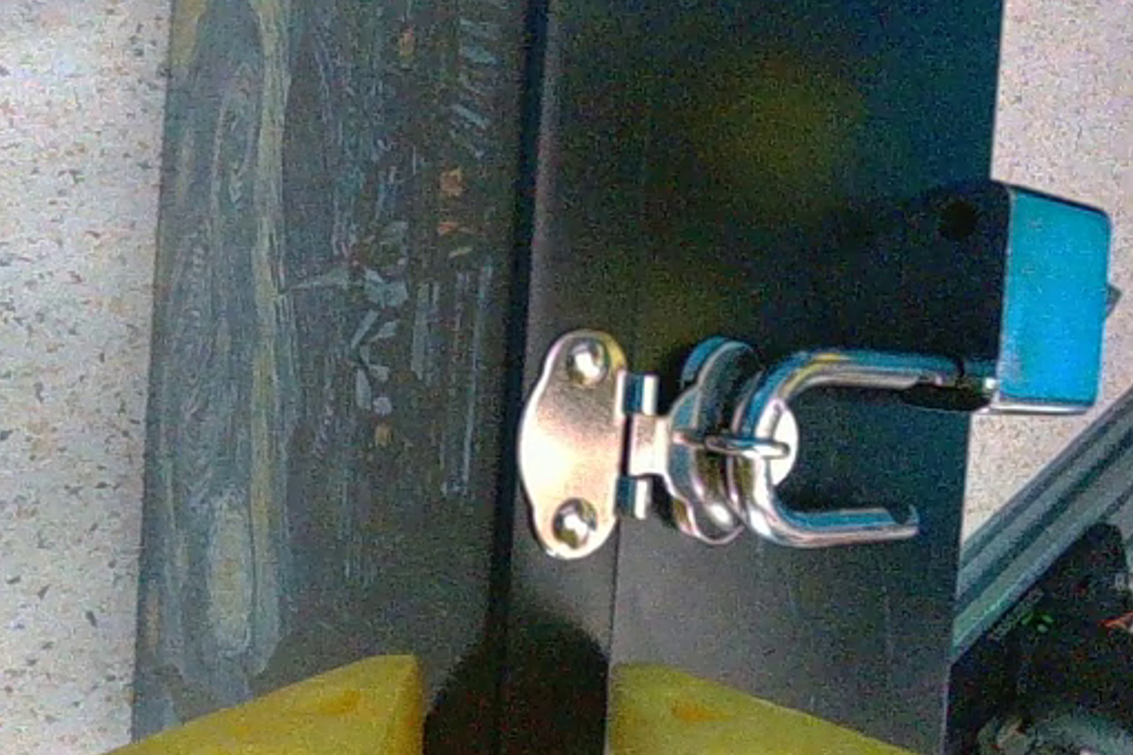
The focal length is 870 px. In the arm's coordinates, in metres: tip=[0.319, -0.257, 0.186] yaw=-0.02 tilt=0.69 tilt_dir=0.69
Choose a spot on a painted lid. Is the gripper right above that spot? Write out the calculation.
Painted lid: at (336, 278)
Spot straight below the gripper: (513, 705)
Gap right in the image: about -0.005 m
Gap up in the image: about 0.049 m
Image right, in the arm's axes = (cos(yaw), sin(yaw)) = (cos(-0.02), sin(-0.02)) = (1.000, -0.020)
Image up, in the arm's axes = (-sin(yaw), cos(yaw)) = (0.020, 1.000)
Move = gap right * image right + gap up * image up = -0.005 * (1.000, -0.020) + 0.049 * (0.020, 1.000) = (-0.004, 0.049) m
Target = tip + move = (0.319, -0.257) + (-0.004, 0.049) = (0.315, -0.208) m
Length of the move = sqrt((-0.004)^2 + 0.049^2) = 0.049 m
Lined up (within 0.02 m)? 0.049 >= 0.02, so no
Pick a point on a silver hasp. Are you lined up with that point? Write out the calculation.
Silver hasp: at (587, 443)
Spot straight below the gripper: (513, 705)
Gap right in the image: about 0.003 m
Gap up in the image: about 0.029 m
Image right, in the arm's axes = (cos(yaw), sin(yaw)) = (cos(-0.02), sin(-0.02)) = (1.000, -0.020)
Image up, in the arm's axes = (-sin(yaw), cos(yaw)) = (0.020, 1.000)
Move = gap right * image right + gap up * image up = 0.003 * (1.000, -0.020) + 0.029 * (0.020, 1.000) = (0.004, 0.029) m
Target = tip + move = (0.319, -0.257) + (0.004, 0.029) = (0.323, -0.228) m
Length of the move = sqrt(0.004^2 + 0.029^2) = 0.029 m
Lined up (within 0.02 m)? 0.029 >= 0.02, so no
